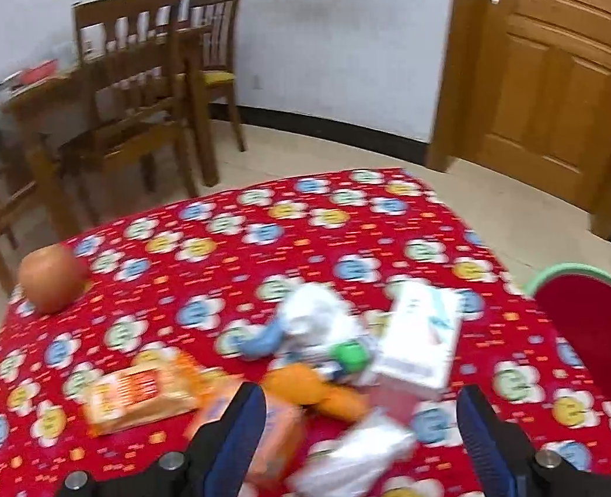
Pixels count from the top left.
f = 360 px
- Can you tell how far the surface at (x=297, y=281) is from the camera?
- Along the camera's viewing axis, the surface at (x=297, y=281) is 317 millimetres out.
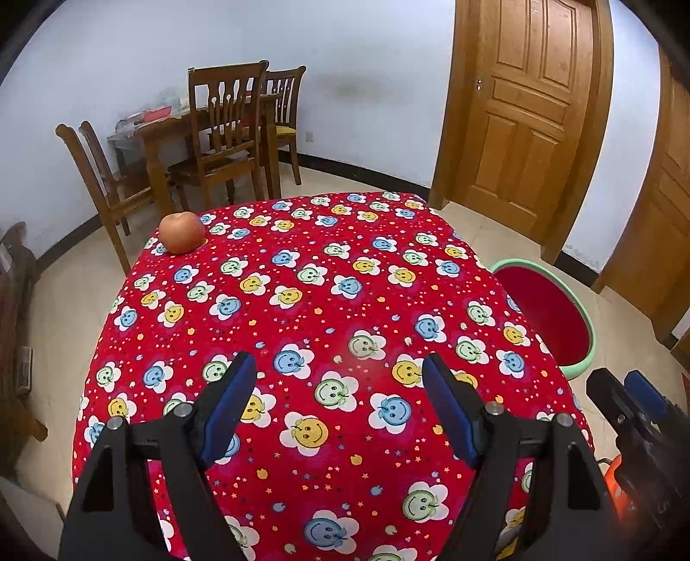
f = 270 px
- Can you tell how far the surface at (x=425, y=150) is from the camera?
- Along the camera's viewing axis, the surface at (x=425, y=150) is 1541 millimetres out.
